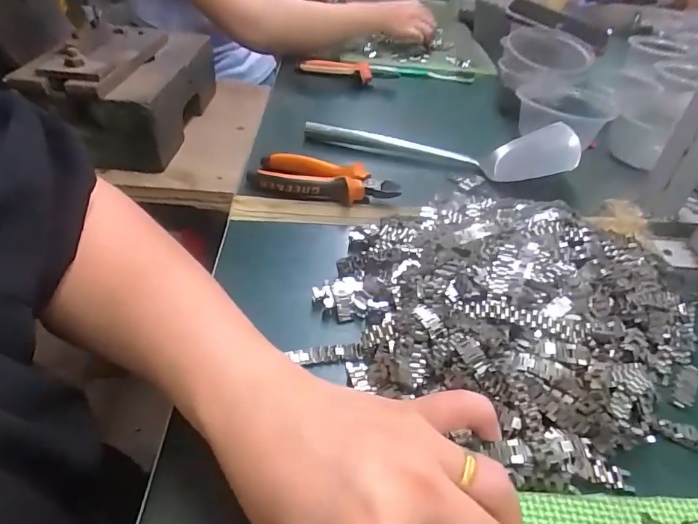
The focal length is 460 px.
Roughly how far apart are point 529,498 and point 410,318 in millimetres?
121

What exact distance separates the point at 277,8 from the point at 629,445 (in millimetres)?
873

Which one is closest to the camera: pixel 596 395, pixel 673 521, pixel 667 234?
pixel 673 521

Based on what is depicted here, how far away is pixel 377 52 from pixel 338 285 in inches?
24.37

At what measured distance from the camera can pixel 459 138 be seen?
0.777 metres

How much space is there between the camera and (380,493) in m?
0.165

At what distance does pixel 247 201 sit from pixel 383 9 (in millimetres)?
552

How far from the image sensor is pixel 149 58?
1.790 feet

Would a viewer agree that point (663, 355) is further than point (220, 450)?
Yes

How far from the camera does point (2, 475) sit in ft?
0.520

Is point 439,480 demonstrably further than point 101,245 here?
No

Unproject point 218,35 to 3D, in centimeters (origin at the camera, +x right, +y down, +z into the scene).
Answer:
(-26.0, -44.9, 91.2)

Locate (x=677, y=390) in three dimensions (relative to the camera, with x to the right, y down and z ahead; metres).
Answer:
(0.226, 0.089, 0.316)

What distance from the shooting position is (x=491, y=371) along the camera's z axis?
27.9cm

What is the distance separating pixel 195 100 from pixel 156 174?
165mm

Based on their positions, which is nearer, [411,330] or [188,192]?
[411,330]

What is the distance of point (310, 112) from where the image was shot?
0.723 m

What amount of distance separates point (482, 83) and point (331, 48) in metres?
0.277

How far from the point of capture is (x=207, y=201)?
19.25 inches

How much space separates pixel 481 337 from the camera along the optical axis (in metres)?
0.294

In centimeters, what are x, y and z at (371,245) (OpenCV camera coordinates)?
(2.0, -1.4, 39.6)

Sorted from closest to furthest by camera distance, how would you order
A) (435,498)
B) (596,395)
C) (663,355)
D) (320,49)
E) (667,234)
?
(435,498) → (596,395) → (663,355) → (667,234) → (320,49)

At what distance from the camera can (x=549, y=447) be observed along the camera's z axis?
0.261 metres
